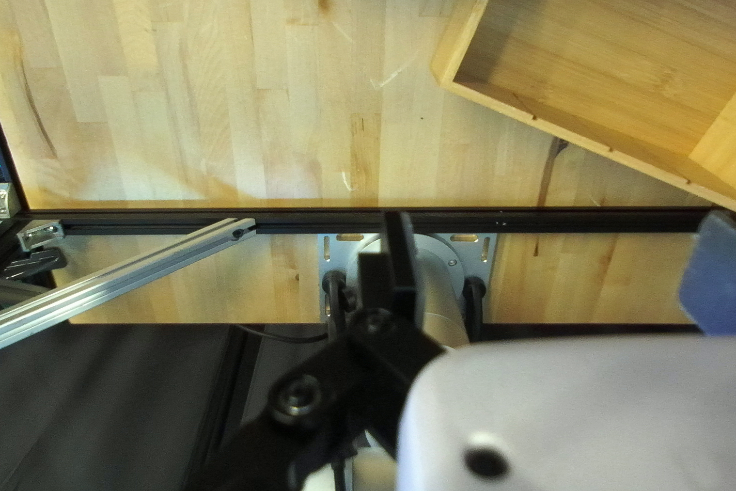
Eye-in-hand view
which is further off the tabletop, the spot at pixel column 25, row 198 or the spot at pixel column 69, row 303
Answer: the spot at pixel column 69, row 303
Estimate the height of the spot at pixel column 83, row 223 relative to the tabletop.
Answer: approx. 1.6 cm
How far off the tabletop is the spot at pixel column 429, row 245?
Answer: approx. 1.6 cm
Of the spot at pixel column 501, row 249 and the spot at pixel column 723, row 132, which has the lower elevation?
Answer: the spot at pixel column 501, row 249
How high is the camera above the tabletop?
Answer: approx. 45.5 cm
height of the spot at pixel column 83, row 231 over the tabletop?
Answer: approx. 1.6 cm
